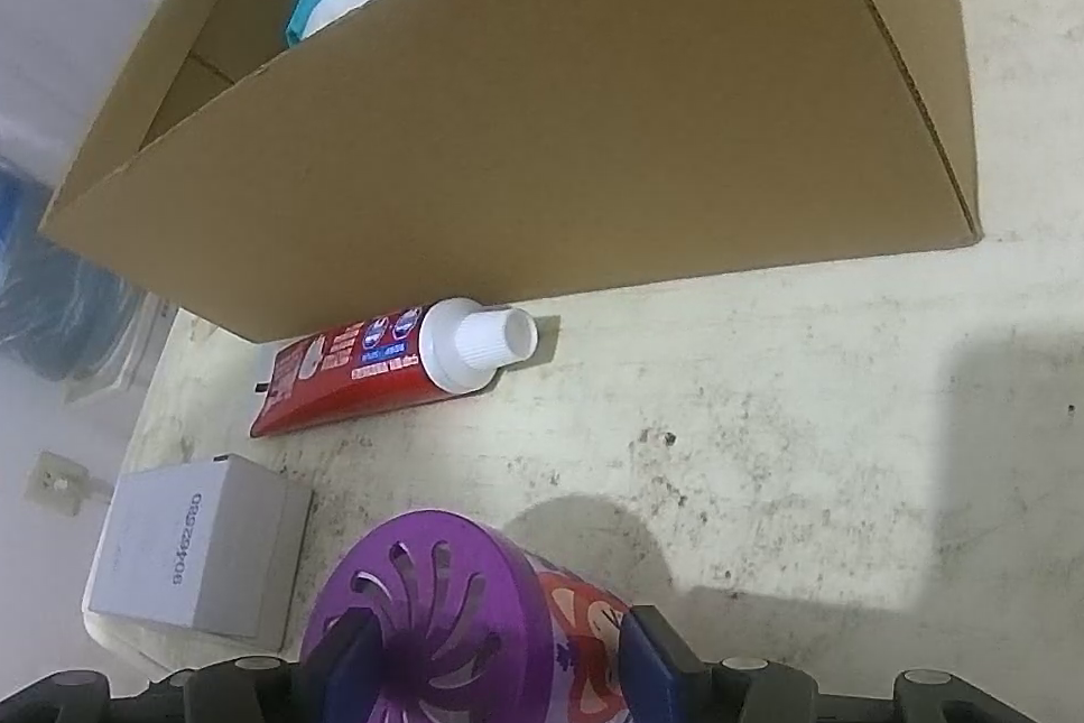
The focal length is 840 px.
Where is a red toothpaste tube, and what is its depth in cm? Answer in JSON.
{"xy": [428, 352], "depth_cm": 23.2}
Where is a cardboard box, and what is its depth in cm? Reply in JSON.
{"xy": [709, 63], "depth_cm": 13.5}
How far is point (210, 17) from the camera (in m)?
0.335
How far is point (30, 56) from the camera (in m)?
0.659
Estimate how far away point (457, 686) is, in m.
0.134
